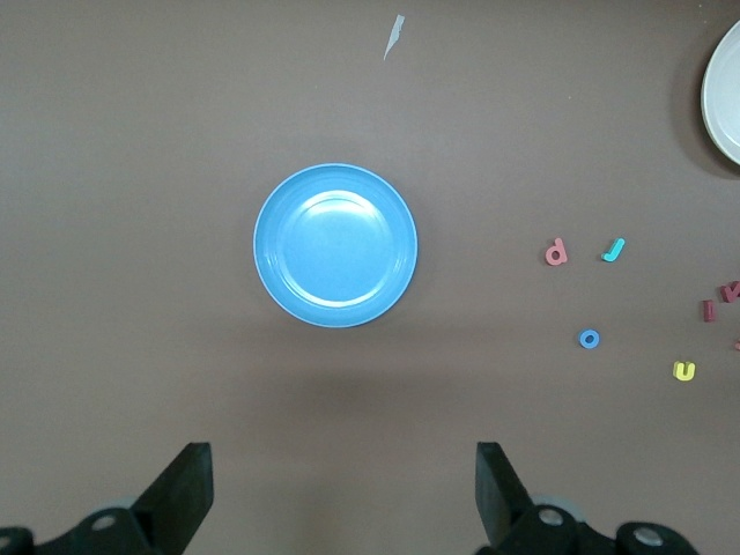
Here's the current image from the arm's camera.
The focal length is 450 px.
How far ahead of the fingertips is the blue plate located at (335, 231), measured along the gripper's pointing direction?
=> Roughly 0.40 m ahead of the tips.
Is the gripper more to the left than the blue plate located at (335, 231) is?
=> no
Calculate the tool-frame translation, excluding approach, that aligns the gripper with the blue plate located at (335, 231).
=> Go 0.04 m to the left and 0.09 m up.
